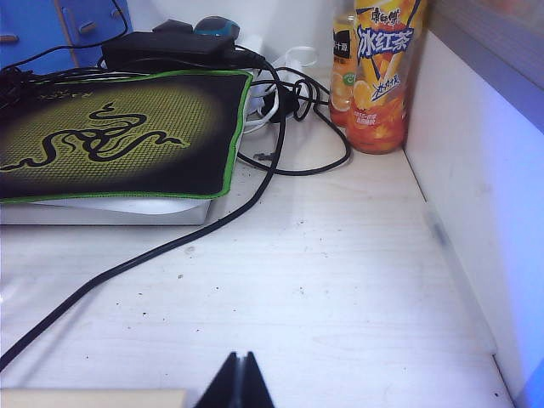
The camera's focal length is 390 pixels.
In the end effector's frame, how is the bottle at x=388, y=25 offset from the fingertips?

4.1 in right, then 1.3 in up, then 13.0 in forward

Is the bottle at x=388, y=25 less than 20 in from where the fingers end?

yes

